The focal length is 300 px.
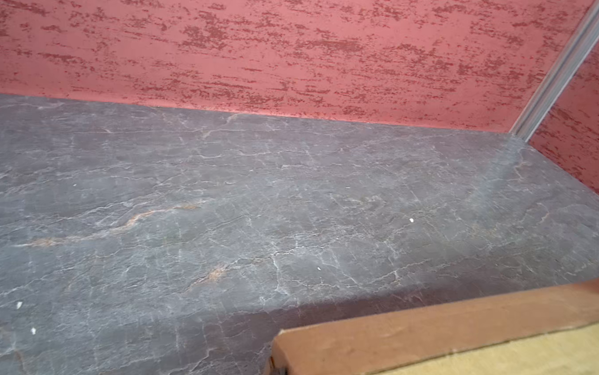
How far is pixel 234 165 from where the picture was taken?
0.437 meters

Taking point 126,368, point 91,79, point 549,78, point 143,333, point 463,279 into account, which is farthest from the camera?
point 549,78

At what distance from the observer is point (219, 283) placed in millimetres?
281

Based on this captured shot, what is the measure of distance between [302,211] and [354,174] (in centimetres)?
13.4

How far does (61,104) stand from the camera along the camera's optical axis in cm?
47.0

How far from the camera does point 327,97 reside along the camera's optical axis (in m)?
0.627

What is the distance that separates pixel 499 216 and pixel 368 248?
253 millimetres

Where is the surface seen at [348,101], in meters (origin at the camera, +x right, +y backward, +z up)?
(0.102, -0.645, 0.163)

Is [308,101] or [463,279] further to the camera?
[308,101]

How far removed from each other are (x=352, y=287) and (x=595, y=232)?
17.88 inches

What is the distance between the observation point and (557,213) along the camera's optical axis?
0.510m

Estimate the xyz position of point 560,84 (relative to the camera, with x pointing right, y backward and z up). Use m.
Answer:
(0.595, -0.722, 0.214)

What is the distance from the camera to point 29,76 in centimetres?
48.7

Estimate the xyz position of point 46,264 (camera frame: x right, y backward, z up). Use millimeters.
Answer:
(-230, -260, -66)

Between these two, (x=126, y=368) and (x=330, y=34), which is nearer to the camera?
(x=126, y=368)

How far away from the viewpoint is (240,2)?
499mm

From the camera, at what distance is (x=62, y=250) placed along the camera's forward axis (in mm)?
274

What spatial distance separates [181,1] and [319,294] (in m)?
0.457

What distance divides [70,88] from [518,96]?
937mm

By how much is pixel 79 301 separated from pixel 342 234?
27.4 cm

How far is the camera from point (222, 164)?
0.434 metres

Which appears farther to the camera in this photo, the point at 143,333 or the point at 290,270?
the point at 290,270

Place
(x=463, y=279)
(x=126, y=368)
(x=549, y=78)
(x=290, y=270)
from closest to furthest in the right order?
(x=126, y=368) → (x=290, y=270) → (x=463, y=279) → (x=549, y=78)
